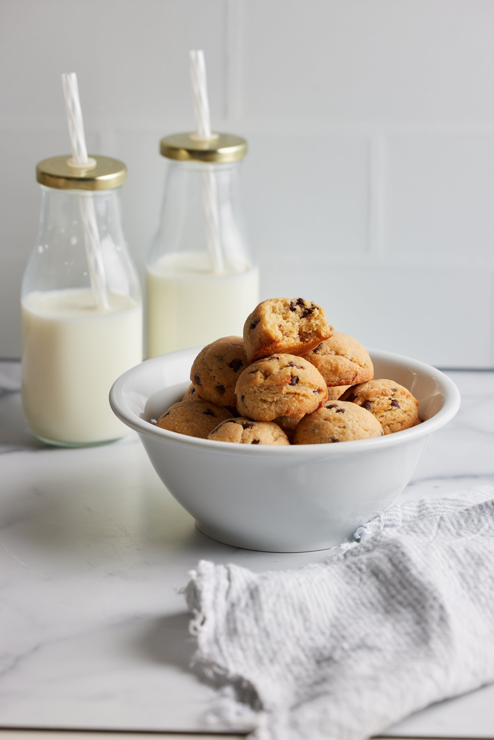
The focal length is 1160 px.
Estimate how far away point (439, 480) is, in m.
0.58
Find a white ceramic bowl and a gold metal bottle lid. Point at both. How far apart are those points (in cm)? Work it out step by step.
White ceramic bowl: at (281, 475), depth ≈ 47.3 cm
Gold metal bottle lid: at (81, 176), depth ≈ 58.1 cm
Difference across the image ≈ 17.1 cm
Depth difference = 58.1 − 47.3 = 10.8 cm
Distance = √(difference across the image² + depth difference²) = √(17.1² + 10.8²) = 20.2 cm
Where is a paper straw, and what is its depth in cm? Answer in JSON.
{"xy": [86, 198], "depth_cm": 59.6}
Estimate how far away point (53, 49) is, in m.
0.68
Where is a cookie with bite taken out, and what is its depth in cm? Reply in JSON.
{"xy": [284, 328], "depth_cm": 50.7}
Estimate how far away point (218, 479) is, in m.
0.48
